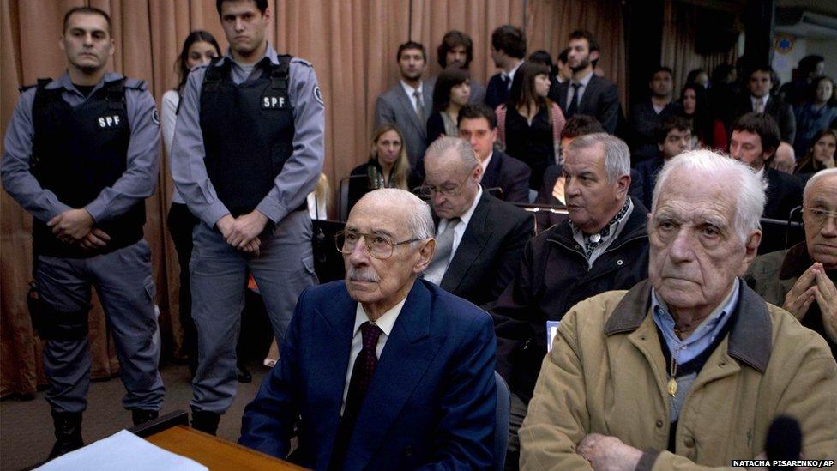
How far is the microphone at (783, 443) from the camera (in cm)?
90.3
